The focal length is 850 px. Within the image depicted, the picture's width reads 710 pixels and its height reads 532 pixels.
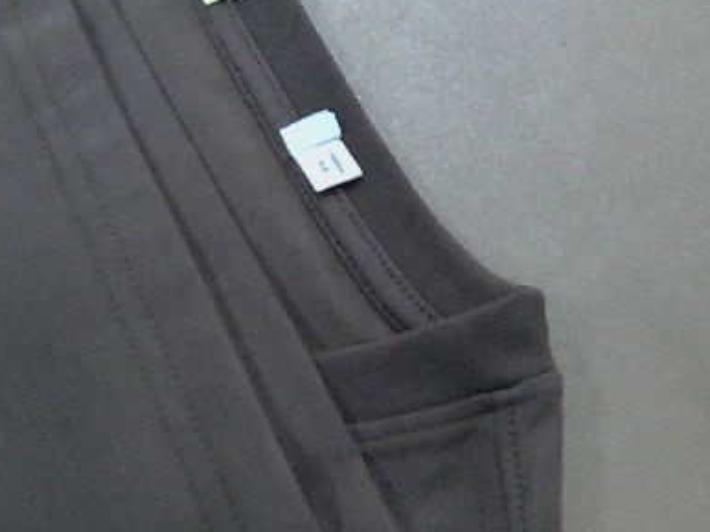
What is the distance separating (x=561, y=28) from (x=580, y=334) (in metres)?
0.077

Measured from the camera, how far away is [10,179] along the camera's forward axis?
8.08 inches

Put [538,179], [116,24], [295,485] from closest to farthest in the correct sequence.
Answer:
[295,485] → [538,179] → [116,24]

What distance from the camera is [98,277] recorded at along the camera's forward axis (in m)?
0.195

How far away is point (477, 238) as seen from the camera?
0.193 meters

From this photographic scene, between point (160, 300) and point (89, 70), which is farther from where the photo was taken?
point (89, 70)

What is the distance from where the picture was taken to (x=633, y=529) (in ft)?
0.554

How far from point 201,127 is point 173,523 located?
0.092 metres

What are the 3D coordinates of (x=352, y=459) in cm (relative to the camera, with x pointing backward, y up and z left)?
(-17.7, -4.1, 0.1)

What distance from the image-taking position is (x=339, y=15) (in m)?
0.216

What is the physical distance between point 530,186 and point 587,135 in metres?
0.019

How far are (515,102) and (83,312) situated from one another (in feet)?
0.365

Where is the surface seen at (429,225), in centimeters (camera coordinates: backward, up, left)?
(-19.3, 0.9, -1.7)

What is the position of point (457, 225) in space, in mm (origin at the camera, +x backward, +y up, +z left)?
(-194, 9, -23)

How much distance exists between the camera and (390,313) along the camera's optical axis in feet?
0.615

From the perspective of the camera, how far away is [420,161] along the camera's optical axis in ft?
0.659

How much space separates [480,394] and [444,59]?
8.3 centimetres

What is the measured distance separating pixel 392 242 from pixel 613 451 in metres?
0.066

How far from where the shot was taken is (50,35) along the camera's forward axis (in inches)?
8.59

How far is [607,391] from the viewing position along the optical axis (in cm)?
17.9

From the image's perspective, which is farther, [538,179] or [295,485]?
[538,179]

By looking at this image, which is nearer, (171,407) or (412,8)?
(171,407)

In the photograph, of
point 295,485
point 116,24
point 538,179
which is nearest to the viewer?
point 295,485
